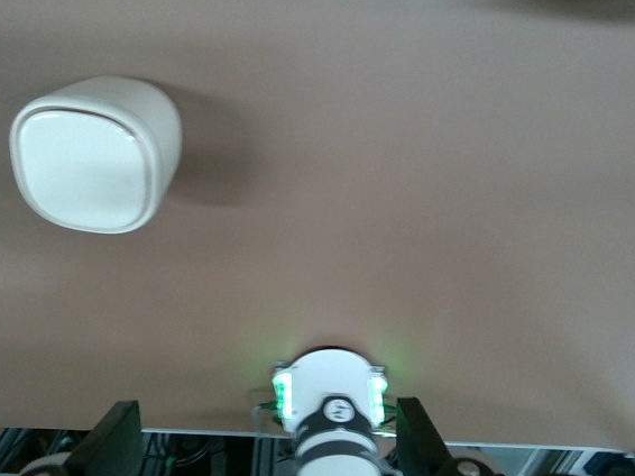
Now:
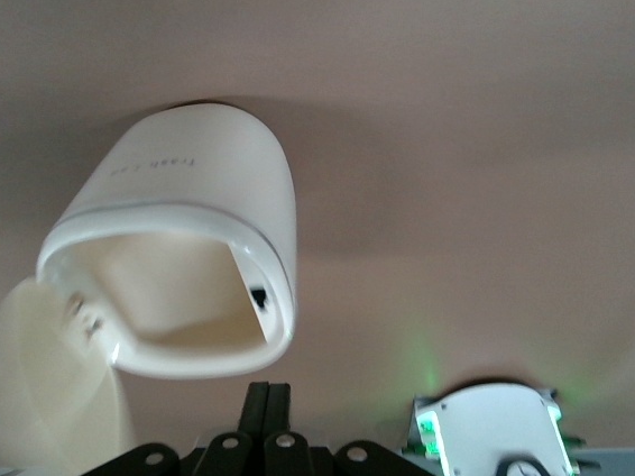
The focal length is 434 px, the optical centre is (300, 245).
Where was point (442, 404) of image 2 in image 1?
[293, 366]
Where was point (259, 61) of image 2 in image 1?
[176, 64]
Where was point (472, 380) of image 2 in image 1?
[319, 346]
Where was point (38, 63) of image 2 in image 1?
[42, 40]
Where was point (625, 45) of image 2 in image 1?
[378, 92]
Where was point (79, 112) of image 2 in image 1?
[59, 75]
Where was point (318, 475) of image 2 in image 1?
on the gripper
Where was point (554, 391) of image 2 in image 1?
[385, 368]
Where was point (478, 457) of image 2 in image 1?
[311, 400]
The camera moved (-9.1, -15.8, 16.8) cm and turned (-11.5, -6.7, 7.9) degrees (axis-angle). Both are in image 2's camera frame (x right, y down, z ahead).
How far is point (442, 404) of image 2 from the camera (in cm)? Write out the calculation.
Match in image 1: (293, 366)
Lens distortion: small
Corrected for the turn = (293, 366) rotated by (11.5, 6.7, -7.9) degrees = (354, 273)
Disparity in y = 273 - 404 = -131 px
Pixels from centre = 273 - 245 = 28 px
Depth = (focal length × move down - pixels from centre × move ahead) / disparity = (434 × (-15.8) - 28 × 16.8) / (-131) = (-6857.2 - 470.4) / (-131) = -7327.6 / (-131) = 55.9 cm
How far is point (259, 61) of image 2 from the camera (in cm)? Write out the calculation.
Match in image 1: (176, 64)
Lens distortion: small
Corrected for the turn = (176, 64) rotated by (11.5, 6.7, -7.9) degrees = (188, -23)
Disparity in y = -23 - 61 = -84 px
Pixels from centre = -23 - 245 = -268 px
Depth = (focal length × move down - pixels from centre × move ahead) / disparity = (434 × (-15.8) - (-268) × 16.8) / (-84) = (-6857.2 - (-4502.4)) / (-84) = -2354.8 / (-84) = 28.0 cm
